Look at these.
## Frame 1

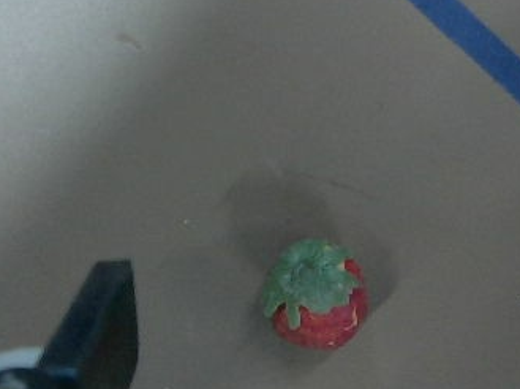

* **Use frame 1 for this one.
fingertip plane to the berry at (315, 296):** 2.2 in
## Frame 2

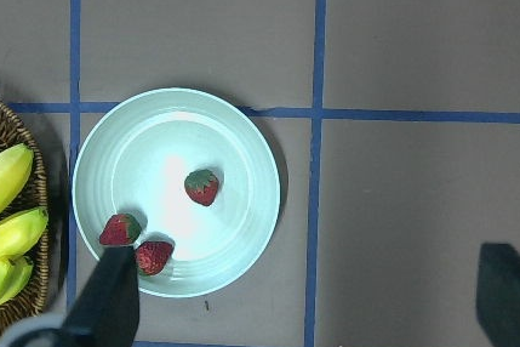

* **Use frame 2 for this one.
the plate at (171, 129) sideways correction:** left 4.3 in
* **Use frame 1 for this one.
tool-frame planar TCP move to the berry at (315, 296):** left 0.3 in, down 1.3 in
